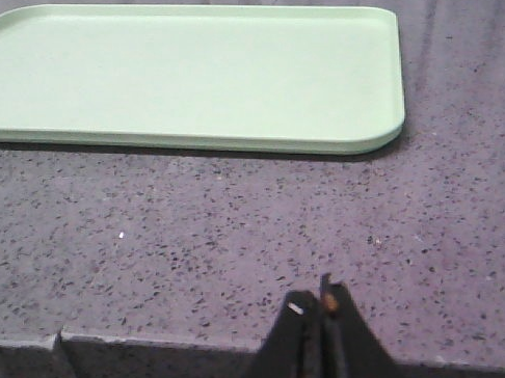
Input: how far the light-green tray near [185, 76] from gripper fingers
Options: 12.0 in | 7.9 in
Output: 12.0 in
